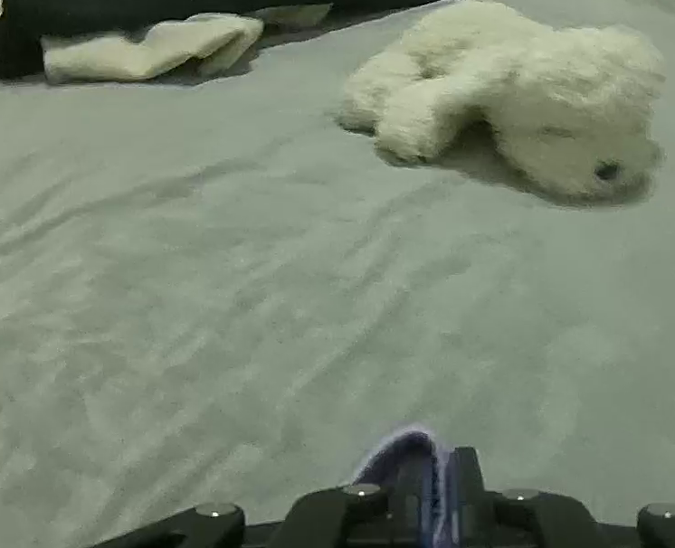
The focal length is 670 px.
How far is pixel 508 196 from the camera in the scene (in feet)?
1.502

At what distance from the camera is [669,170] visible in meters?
0.494

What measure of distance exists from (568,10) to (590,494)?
92.9cm

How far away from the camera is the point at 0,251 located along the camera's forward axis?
0.429 metres

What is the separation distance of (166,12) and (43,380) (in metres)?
0.552

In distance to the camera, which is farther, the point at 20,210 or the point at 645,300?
the point at 20,210

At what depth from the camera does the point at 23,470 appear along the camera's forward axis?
0.274 m

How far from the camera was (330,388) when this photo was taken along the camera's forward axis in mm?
313

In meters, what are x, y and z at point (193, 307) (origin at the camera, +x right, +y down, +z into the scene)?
(-0.080, 0.018, 0.368)

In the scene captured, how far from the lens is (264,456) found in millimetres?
280

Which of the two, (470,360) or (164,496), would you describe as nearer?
(164,496)

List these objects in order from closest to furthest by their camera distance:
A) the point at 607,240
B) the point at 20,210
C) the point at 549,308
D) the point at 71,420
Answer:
1. the point at 71,420
2. the point at 549,308
3. the point at 607,240
4. the point at 20,210

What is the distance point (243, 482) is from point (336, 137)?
34.7 centimetres

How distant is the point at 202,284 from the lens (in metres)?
0.385

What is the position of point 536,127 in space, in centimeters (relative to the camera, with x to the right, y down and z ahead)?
(13.8, -10.5, 45.5)

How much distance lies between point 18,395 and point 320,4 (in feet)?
2.333

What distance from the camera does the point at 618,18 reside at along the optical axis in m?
0.954

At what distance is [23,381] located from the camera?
322 millimetres

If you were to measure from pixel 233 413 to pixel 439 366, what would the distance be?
0.101 meters

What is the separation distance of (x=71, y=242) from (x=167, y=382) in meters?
0.164

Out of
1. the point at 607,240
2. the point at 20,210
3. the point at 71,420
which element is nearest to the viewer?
the point at 71,420

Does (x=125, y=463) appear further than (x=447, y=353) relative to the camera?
No

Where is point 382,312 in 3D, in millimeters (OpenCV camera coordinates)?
(24, 20, 357)
